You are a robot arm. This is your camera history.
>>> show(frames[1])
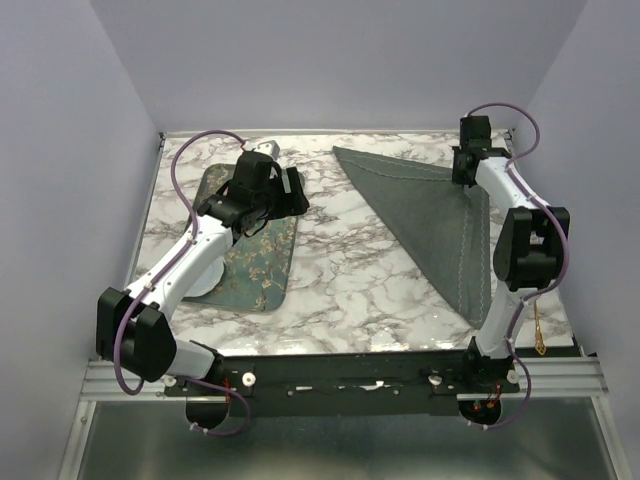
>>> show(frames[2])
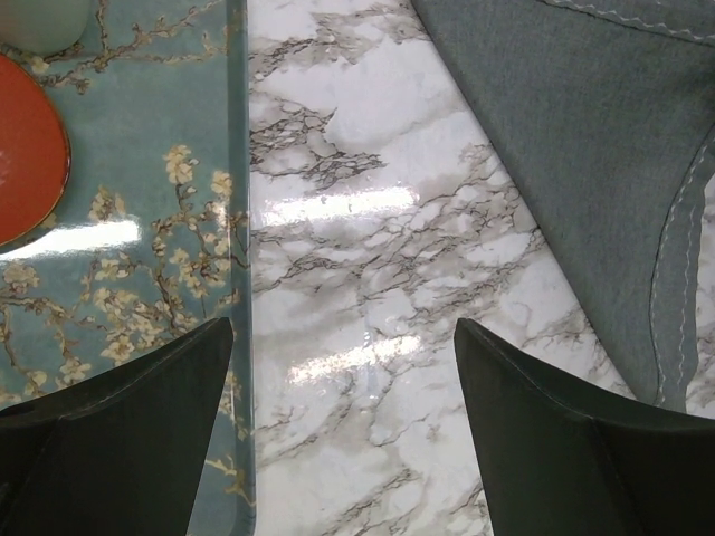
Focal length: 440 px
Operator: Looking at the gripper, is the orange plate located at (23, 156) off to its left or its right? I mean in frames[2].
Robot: To line up with the orange plate located at (23, 156), the gripper must shift left.
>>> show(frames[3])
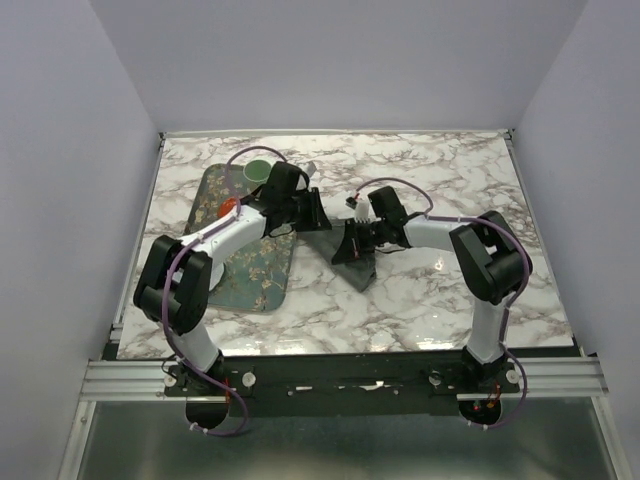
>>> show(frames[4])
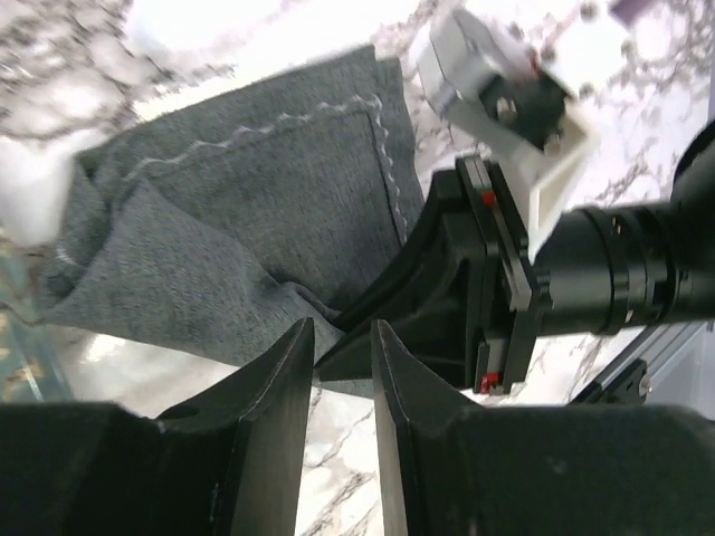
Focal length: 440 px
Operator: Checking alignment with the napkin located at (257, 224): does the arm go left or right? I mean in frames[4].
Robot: Horizontally, the napkin located at (257, 224) is offset from the gripper to the left.
